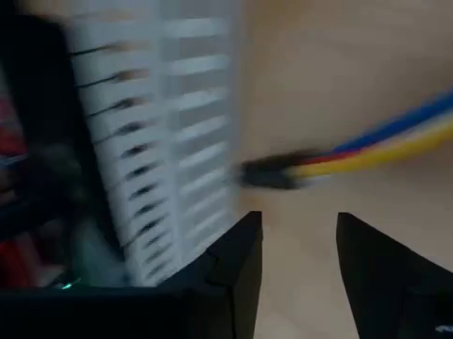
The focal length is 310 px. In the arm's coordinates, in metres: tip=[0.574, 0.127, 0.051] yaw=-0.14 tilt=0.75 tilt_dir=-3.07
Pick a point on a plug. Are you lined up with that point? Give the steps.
Plug: pixel (272, 174)
Going straight down, the gripper lands at: (342, 190)
Gap right in the picture ≈ -0.027 m
Gap up in the picture ≈ 0.003 m
Picture right, in the arm's axes = (cos(yaw), sin(yaw)) = (cos(-0.14), sin(-0.14)) = (0.990, -0.140)
Picture up, in the arm's axes = (-sin(yaw), cos(yaw)) = (0.140, 0.990)
Move = gap right × picture right + gap up × picture up = -0.027 × (0.990, -0.140) + 0.003 × (0.140, 0.990) = (-0.026, 0.007) m
Goal = tip + move = (0.574, 0.127) + (-0.026, 0.007) = (0.548, 0.134) m
Distance to move = √((-0.026)² + 0.007²) = 0.027 m
Lined up (within 0.02 m)? 0.027 ≥ 0.02, so no
